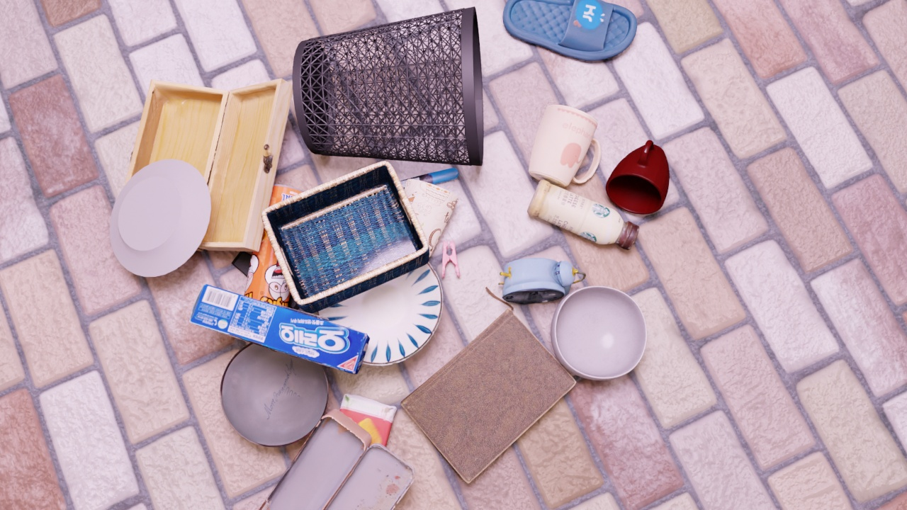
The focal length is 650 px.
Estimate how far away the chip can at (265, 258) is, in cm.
93.6
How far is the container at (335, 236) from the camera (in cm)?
87.6
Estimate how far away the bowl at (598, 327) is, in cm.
92.7
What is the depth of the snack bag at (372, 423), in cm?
91.2
